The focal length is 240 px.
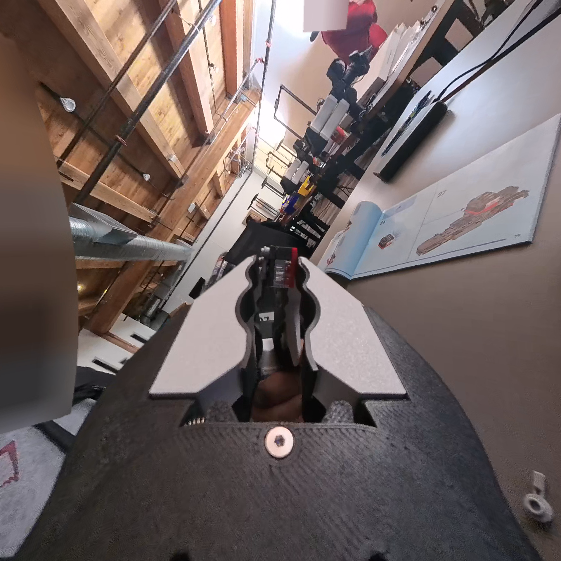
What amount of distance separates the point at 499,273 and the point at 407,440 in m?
0.160

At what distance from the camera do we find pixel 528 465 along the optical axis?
3.94 inches

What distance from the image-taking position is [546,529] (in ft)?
0.288

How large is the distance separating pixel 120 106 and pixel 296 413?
161.08 inches

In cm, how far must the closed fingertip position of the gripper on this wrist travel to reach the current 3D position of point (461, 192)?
21.0

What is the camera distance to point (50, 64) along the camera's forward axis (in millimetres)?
2209

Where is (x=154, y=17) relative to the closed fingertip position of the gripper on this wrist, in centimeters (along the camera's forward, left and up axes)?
(273.1, 154.0, 320.2)

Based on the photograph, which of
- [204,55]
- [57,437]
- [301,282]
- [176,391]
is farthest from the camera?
[204,55]

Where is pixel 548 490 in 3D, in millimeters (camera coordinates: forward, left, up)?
(92, -105, -82)

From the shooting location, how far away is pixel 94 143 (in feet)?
10.038

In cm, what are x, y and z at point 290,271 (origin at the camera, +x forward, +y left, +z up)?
(14.4, -0.6, 0.6)

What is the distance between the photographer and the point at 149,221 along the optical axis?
4822 millimetres

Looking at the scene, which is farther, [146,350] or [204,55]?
[204,55]

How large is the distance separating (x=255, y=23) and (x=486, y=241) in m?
6.021

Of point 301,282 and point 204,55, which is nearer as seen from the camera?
point 301,282

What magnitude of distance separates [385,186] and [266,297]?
12.16 inches

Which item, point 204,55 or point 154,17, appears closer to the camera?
point 154,17

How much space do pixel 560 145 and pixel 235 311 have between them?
0.844 feet

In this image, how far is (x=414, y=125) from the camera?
0.394m

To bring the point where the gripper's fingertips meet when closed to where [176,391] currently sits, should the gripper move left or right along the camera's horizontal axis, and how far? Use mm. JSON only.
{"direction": "left", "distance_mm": 27}

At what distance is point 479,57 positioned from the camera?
0.381 m

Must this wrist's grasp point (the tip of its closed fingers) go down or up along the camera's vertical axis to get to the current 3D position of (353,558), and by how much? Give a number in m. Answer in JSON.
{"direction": "down", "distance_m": 0.059}

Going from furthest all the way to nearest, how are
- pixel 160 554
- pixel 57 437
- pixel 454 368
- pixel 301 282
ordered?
pixel 57 437 > pixel 454 368 > pixel 301 282 > pixel 160 554

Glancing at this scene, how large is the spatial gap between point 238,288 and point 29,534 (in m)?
0.078

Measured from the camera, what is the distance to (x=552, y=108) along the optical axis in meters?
0.194

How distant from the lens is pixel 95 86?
2.684 metres

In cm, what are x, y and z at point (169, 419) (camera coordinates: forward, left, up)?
(5.8, 2.7, -3.4)
